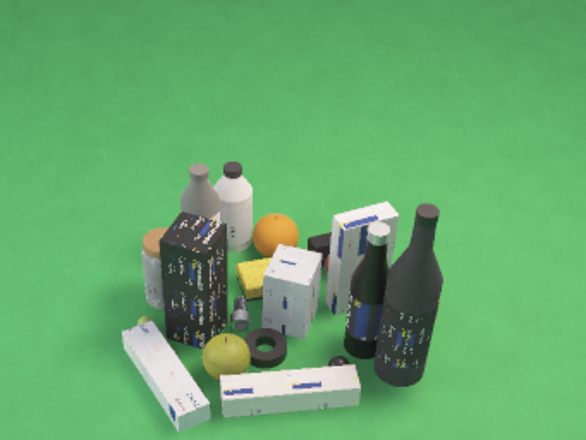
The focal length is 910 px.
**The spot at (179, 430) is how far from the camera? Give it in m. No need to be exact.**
Looks like 1.2 metres.

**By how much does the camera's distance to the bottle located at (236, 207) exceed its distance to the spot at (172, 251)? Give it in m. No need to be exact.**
The bottle located at (236, 207) sits 0.2 metres further back.

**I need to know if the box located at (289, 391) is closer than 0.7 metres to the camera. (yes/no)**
no

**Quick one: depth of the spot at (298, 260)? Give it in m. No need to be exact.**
It's roughly 1.4 metres from the lens.

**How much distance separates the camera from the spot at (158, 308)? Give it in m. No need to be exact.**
Roughly 1.4 metres from the viewpoint.

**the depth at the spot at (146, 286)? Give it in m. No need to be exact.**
It's about 1.4 metres away.

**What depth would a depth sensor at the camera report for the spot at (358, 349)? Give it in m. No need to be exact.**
Looks like 1.3 metres.

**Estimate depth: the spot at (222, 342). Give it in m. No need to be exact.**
Somewhere near 1.3 metres.

